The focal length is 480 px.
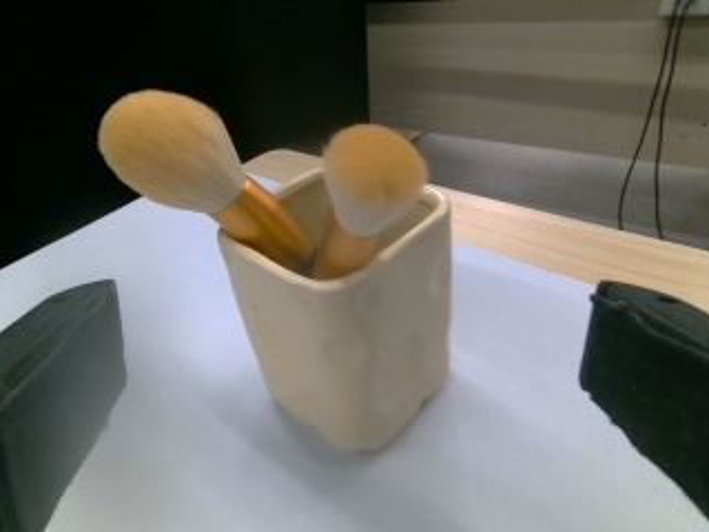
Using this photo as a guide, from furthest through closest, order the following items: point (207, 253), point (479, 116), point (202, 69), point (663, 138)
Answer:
1. point (479, 116)
2. point (663, 138)
3. point (202, 69)
4. point (207, 253)

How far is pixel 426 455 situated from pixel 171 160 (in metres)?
0.17

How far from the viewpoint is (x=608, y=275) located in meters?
0.35

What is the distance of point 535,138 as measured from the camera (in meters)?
1.40

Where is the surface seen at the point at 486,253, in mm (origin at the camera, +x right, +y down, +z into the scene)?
(92, -9, 350)

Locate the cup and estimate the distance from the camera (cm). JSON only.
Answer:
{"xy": [353, 322], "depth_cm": 17.7}

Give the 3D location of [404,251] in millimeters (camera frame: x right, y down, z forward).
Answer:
(18, -5, 182)

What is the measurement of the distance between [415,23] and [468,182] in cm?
56.9

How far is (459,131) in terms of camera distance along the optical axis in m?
1.52

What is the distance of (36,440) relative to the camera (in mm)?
60

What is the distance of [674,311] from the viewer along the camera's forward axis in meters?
0.07

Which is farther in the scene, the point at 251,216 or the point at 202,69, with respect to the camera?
the point at 202,69

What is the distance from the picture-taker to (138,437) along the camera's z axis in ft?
0.83

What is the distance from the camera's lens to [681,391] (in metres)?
0.07

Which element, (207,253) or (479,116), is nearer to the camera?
(207,253)

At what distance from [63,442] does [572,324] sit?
277 mm

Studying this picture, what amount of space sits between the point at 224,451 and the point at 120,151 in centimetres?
15.8

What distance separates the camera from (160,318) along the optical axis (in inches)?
13.03
